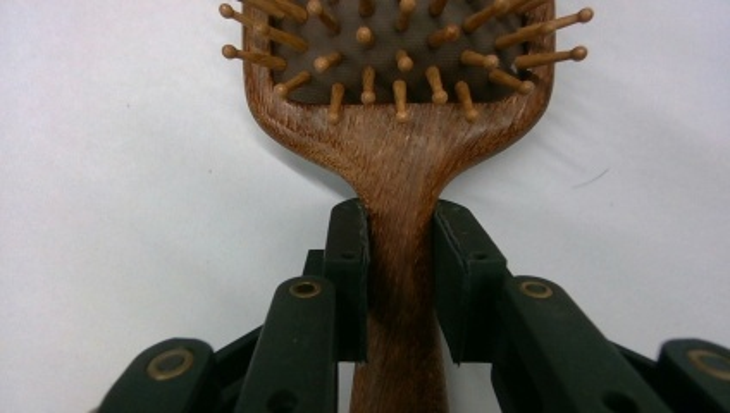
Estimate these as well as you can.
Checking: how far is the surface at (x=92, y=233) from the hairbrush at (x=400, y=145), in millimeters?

About 103mm, straight-line.

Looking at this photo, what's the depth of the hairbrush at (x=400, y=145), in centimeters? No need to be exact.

8cm.

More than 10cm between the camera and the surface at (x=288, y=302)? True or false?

false

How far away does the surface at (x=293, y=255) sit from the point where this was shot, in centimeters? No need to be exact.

It's about 11cm away.

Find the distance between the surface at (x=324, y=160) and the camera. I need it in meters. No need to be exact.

Around 0.09m.

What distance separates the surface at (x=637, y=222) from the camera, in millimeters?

Depth: 110mm.

